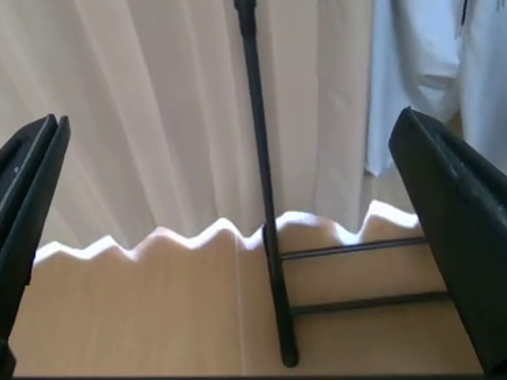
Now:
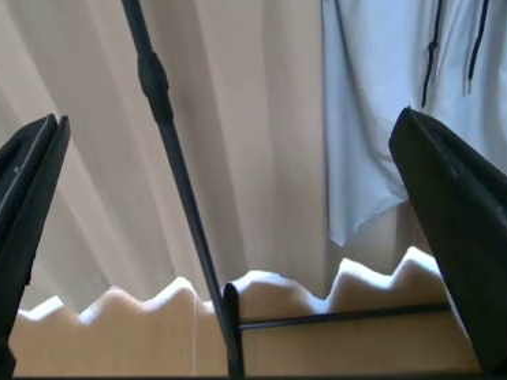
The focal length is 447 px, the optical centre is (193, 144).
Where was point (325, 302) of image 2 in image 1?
[357, 236]
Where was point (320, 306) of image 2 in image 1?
[353, 239]
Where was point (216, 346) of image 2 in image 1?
[259, 278]
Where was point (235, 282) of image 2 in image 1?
[275, 220]
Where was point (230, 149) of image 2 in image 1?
[280, 87]
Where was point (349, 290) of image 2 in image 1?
[377, 228]
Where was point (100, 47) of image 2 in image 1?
out of view
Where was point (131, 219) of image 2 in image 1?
[187, 155]
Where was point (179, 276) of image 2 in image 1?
[221, 217]
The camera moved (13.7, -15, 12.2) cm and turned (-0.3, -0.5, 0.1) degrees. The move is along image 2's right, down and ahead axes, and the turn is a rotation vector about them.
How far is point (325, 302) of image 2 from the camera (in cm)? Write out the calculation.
In image 1: (357, 236)
Lens distortion: small
Corrected for the turn = (357, 236) rotated by (0.3, 0.5, -0.1) degrees = (361, 234)
Shift in y = 234 − 302 = -68 px
Pixels from centre = 234 − 144 = 90 px
Depth = (focal length × move down − pixels from centre × move ahead) ÷ shift = (447 × (-15) − 90 × 12.2) ÷ (-68) = (-6705 − 1098) ÷ (-68) = -7803 ÷ (-68) = 114.8 cm
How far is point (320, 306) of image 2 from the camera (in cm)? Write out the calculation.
In image 1: (353, 239)
Lens distortion: small
Corrected for the turn = (353, 239) rotated by (0.3, 0.5, -0.1) degrees = (357, 237)
Shift in y = 237 − 306 = -69 px
Pixels from centre = 237 − 144 = 93 px
Depth = (focal length × move down − pixels from centre × move ahead) ÷ shift = (447 × (-15) − 93 × 12.2) ÷ (-69) = (-6705 − 1134.6) ÷ (-69) = -7839.6 ÷ (-69) = 113.6 cm
